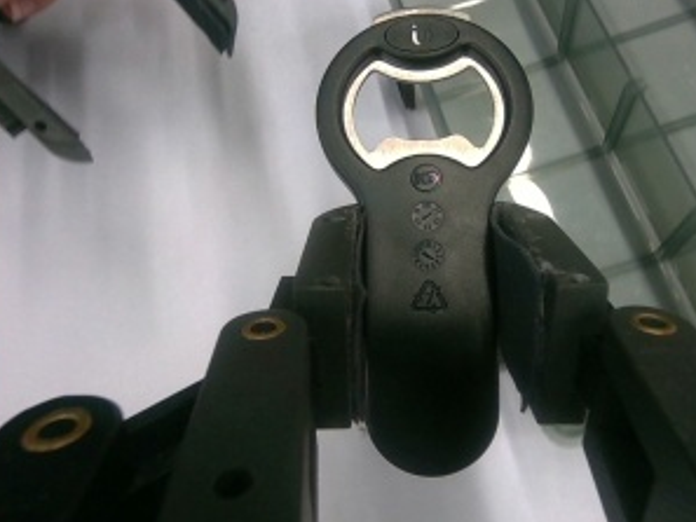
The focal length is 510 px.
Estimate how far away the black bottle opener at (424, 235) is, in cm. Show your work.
Real size ≈ 8.5 cm
Edge pixels: (424, 10), (424, 474)
Size in the image = 474 - 10 = 464 px
Distance from the camera = focal length × real size / size in the image = 510 × 8.5 / 464 = 9.3 cm
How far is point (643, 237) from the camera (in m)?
0.190
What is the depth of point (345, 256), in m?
0.081
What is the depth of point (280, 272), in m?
0.212
